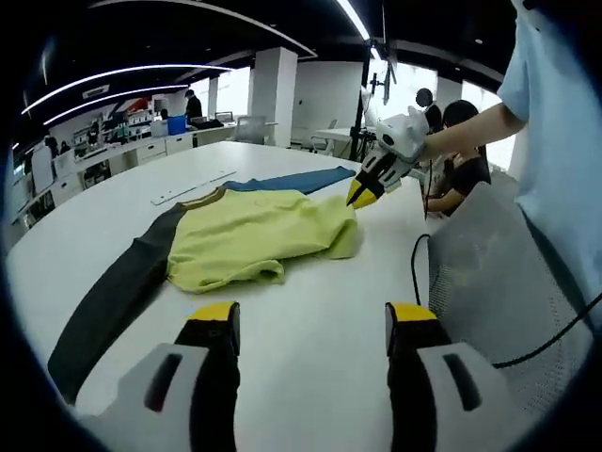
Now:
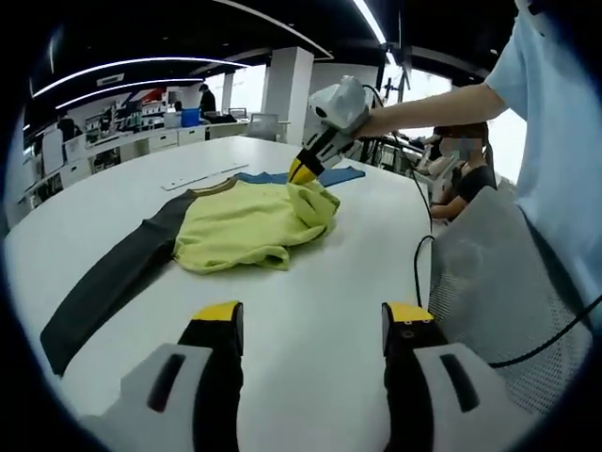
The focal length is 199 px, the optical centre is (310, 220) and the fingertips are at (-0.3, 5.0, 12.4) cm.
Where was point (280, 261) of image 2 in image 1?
[275, 275]
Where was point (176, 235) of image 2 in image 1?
[168, 254]
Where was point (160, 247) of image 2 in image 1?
[153, 268]
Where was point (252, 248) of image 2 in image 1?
[247, 264]
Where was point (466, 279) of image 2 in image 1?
[464, 276]
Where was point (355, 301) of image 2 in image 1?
[354, 309]
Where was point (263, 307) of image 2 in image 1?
[262, 323]
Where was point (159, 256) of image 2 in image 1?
[153, 277]
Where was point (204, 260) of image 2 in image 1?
[198, 279]
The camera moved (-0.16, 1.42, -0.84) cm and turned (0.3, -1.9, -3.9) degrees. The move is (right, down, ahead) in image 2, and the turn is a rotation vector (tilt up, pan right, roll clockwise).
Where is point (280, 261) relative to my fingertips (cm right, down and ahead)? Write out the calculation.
Same point in image 1: (275, 275)
Lens distortion: small
With the camera's turn undone = (275, 275) rotated by (-0.3, 1.9, 3.9) degrees = (278, 274)
Disparity in y = 274 - 261 = 13 px
Pixels from centre = 274 - 220 = 54 px
Depth = (focal length × move down - pixels from centre × move ahead) / disparity = (199 × 1.42 - 54 × (-0.84)) / 13 = (282.58 - (-45.36)) / 13 = 327.94 / 13 = 25.2 cm
Right of the camera = (x - centre x) × depth / focal length = (280 - 310) × 25.2 / 199 = -3.8 cm
Down from the camera = (y - centre y) × depth / focal length = (261 - 220) × 25.2 / 199 = 5.2 cm
Offset = (right, down, depth) - fingertips = (-3.8, 5.2, 25.2) - (-0.3, 5.0, 12.4) = (-3.5, 0.2, 12.8) cm
Is that point where the fingertips would close? no
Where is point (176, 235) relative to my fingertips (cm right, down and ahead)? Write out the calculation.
Same point in image 1: (168, 254)
Lens distortion: too large to triangulate
Estimated depth ≈ 25.6 cm
Right of the camera ≈ -20.7 cm
Down from the camera ≈ 2.4 cm
Offset = (right, down, depth) - fingertips = (-20.7, 2.4, 25.6) - (-0.3, 5.0, 12.4) = (-20.4, -2.6, 13.2) cm
Is that point where the fingertips would close? no
